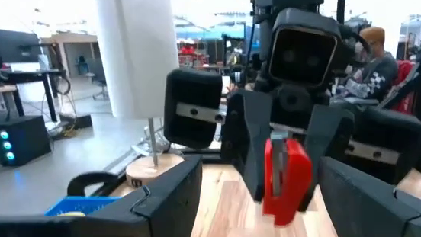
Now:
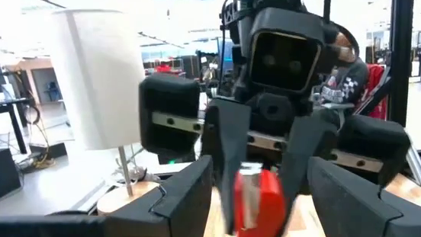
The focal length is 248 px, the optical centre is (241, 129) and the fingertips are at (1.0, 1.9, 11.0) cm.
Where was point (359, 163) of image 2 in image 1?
[376, 154]
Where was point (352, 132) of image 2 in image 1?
[369, 123]
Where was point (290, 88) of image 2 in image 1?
[308, 81]
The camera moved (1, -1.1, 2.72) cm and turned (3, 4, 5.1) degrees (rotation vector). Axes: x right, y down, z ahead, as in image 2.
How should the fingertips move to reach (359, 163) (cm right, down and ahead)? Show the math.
Match in image 1: (376, 154)
Lens distortion: small
With the camera's turn undone = (376, 154) rotated by (-3, -4, -5.1) degrees = (357, 155)
Shift in y = 155 - 163 = -8 px, too small to triangulate
Estimated depth ≈ 18.1 cm
Right of the camera = (x - centre x) * depth / focal length = (359 - 241) * 18.1 / 248 = 8.6 cm
Down from the camera = (y - centre y) * depth / focal length = (163 - 129) * 18.1 / 248 = 2.5 cm
From the fingertips = (right, down, depth) - fingertips = (8.6, 2.5, 18.1) - (1.0, 1.9, 11.0) = (7.6, 0.6, 7.1) cm
Between the fingers? no
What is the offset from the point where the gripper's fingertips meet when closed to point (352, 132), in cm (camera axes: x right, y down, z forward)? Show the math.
Match in image 1: (369, 123)
Lens distortion: small
With the camera's turn undone = (369, 123) rotated by (-3, -4, -5.1) degrees = (347, 126)
Shift in y = 126 - 132 = -6 px, too small to triangulate
Estimated depth ≈ 17.1 cm
Right of the camera = (x - centre x) * depth / focal length = (352 - 241) * 17.1 / 248 = 7.7 cm
Down from the camera = (y - centre y) * depth / focal length = (132 - 129) * 17.1 / 248 = 0.2 cm
From the fingertips = (right, down, depth) - fingertips = (7.7, 0.2, 17.1) - (1.0, 1.9, 11.0) = (6.7, -1.7, 6.1) cm
Between the fingers? no
